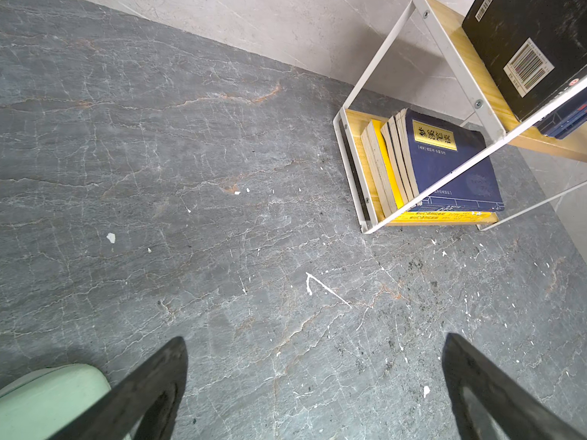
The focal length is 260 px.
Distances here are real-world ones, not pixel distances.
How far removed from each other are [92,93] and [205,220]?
0.193m

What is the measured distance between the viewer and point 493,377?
68 mm

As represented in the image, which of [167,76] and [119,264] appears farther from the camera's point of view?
[167,76]

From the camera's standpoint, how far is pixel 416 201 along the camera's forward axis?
28.5 cm

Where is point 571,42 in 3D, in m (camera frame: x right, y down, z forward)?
(0.217, -0.130, 0.175)

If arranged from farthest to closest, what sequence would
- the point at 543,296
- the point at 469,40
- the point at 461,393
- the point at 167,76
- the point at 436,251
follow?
1. the point at 543,296
2. the point at 436,251
3. the point at 167,76
4. the point at 469,40
5. the point at 461,393

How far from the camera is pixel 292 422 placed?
0.250 m

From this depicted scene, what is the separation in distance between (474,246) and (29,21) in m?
0.709

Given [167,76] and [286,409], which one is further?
[167,76]

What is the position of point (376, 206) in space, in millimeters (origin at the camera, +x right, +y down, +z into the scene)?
(117, -18, 350)

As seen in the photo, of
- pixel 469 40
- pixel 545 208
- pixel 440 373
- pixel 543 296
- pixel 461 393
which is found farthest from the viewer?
pixel 545 208

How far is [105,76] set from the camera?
1.083ft

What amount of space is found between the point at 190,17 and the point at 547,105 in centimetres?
48.1

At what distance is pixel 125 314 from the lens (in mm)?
243

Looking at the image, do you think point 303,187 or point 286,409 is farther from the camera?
point 303,187

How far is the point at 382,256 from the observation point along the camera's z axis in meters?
0.364

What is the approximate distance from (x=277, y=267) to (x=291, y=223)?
5.9 cm

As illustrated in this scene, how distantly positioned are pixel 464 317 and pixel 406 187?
210 mm

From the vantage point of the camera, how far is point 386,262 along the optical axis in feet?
1.188

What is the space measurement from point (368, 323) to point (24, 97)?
0.441 meters

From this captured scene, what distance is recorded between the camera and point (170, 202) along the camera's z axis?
29.5 cm

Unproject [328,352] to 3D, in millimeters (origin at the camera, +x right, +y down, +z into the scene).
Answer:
(40, 135, 286)

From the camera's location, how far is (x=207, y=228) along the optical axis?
0.974ft
